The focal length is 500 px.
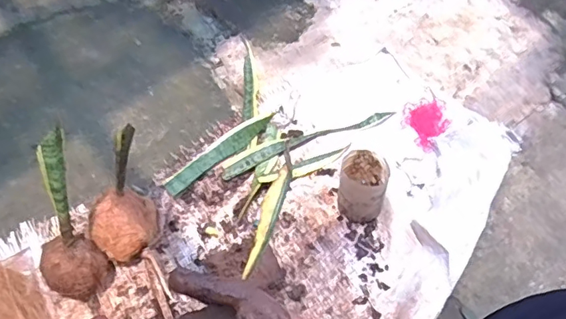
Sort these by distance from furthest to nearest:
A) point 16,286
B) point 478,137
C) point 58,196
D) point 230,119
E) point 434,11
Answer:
1. point 434,11
2. point 230,119
3. point 478,137
4. point 16,286
5. point 58,196

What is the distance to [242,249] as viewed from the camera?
2.244 feet

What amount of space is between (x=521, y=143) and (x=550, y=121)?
2.88 inches

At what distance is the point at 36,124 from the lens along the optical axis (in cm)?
87.5

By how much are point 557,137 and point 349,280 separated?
42.2 cm

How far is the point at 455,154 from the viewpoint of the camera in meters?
0.77

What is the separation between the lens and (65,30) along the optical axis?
99.6 cm

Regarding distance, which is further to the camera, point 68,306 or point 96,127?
point 96,127

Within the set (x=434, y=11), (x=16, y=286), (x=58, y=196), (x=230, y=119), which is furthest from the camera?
(x=434, y=11)

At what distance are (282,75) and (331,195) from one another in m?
0.26

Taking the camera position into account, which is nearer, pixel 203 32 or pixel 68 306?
pixel 68 306

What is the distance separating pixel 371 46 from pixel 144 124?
433mm

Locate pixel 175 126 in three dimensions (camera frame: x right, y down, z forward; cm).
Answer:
(-18.6, -5.7, 86.5)

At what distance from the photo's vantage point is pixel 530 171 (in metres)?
0.79

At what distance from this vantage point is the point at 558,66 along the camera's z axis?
0.87m

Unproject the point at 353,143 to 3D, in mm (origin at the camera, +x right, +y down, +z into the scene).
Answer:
(113, -25, 807)

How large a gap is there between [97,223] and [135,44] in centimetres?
43.6

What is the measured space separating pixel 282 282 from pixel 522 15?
676 millimetres

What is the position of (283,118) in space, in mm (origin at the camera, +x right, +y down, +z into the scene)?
(1, -70, 852)

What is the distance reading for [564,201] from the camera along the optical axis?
76.1 centimetres

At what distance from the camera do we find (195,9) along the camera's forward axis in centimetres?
101.9

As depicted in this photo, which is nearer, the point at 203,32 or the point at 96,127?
the point at 96,127

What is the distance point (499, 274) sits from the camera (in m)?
0.71
